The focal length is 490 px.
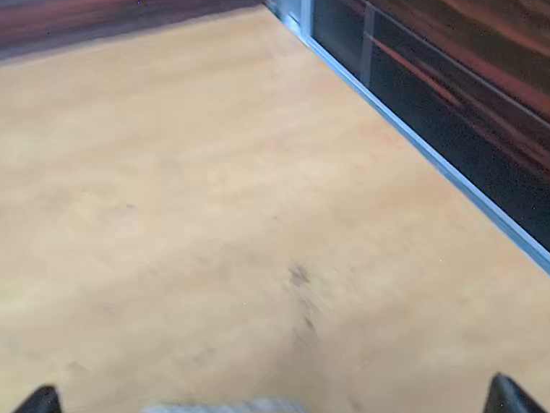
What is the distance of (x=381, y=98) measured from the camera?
1.467ft

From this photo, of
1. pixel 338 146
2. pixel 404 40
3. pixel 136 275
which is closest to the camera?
pixel 136 275

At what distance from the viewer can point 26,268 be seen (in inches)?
10.12

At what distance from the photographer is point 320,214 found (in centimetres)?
28.8

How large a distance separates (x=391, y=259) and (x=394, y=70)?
0.207m

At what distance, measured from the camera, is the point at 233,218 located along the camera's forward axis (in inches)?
11.18

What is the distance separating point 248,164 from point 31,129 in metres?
0.162

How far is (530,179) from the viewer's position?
0.328 meters

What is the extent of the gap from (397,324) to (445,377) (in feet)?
0.094

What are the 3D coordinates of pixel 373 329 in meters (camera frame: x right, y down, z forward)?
(0.045, 0.051, 0.237)

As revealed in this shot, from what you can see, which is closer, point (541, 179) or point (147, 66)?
point (541, 179)

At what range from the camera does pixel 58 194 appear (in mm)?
295

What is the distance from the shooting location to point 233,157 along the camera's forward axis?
1.063ft

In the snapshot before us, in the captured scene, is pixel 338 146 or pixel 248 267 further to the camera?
pixel 338 146

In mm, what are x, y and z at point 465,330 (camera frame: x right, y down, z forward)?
(88, 52, 239)

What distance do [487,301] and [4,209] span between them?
27.0 centimetres

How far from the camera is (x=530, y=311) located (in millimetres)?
248

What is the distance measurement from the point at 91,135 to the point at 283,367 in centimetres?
20.9

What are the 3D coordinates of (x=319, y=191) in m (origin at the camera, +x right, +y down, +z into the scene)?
(0.027, -0.010, 0.303)

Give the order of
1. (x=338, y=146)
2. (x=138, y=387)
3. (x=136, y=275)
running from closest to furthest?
(x=138, y=387) < (x=136, y=275) < (x=338, y=146)

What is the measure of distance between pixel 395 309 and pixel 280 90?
7.89 inches

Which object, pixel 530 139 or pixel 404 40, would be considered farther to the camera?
pixel 404 40

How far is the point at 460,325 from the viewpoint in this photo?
0.241m
